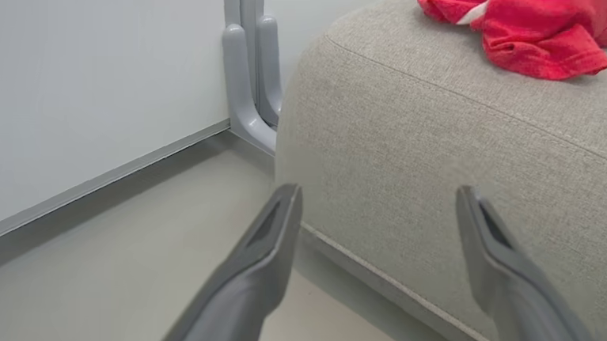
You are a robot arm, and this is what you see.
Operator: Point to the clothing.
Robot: x=541, y=15
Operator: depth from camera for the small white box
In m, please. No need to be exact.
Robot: No small white box in view, so I can't say.
